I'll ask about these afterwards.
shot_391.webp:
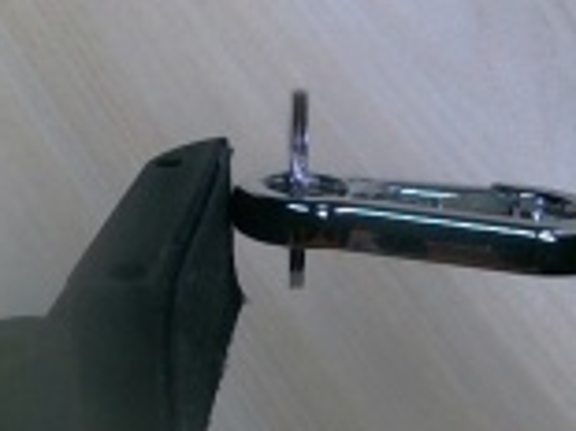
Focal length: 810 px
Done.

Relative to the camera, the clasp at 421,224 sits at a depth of 3.7 inches.
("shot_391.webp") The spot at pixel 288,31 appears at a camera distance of 7.6 inches.
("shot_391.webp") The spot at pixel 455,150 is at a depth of 7.5 inches.
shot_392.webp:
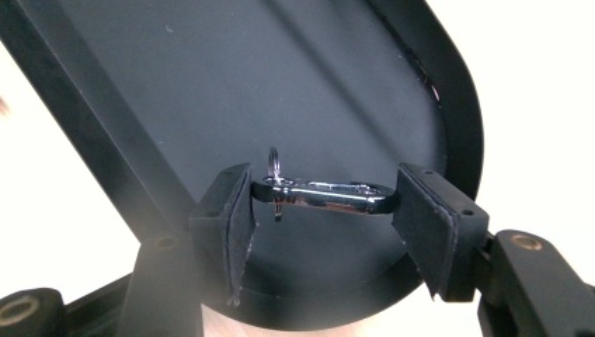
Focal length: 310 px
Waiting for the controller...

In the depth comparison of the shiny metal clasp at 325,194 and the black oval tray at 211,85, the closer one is the shiny metal clasp.
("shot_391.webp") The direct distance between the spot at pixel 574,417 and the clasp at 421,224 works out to 4.7 inches.
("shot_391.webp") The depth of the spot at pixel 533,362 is 7.5 inches.
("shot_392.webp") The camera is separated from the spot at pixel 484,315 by 2.7 inches.
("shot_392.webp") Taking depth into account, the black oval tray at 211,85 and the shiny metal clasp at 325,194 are 3.7 inches apart.
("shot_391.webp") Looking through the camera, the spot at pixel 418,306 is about 7.6 inches away.
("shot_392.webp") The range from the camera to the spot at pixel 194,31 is 6.0 inches.
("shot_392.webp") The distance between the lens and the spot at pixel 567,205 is 6.3 inches.
